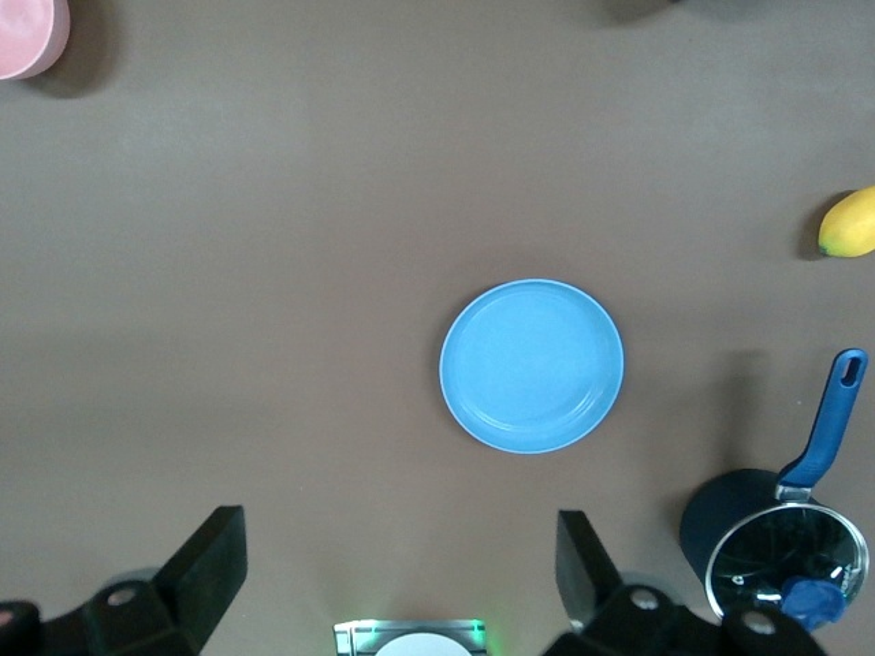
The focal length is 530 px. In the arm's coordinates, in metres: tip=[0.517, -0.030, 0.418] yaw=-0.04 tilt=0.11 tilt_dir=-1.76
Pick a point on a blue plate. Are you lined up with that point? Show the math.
Blue plate: pixel (533, 351)
Going straight down, the gripper lands at: (433, 297)
Gap right in the picture ~ 0.111 m
Gap up in the picture ~ -0.061 m
Picture right, in the arm's axes = (cos(yaw), sin(yaw)) = (cos(-0.04), sin(-0.04)) = (0.999, -0.040)
Picture up, in the arm's axes = (-sin(yaw), cos(yaw)) = (0.040, 0.999)
Move = gap right * picture right + gap up * picture up = 0.111 * (0.999, -0.040) + (-0.061) * (0.040, 0.999) = (0.108, -0.065) m
Goal = tip + move = (0.517, -0.030) + (0.108, -0.065) = (0.625, -0.095) m
Length of the move = sqrt(0.108**2 + (-0.065)**2) = 0.126 m
Lined up (within 0.02 m)? 0.126 >= 0.02, so no
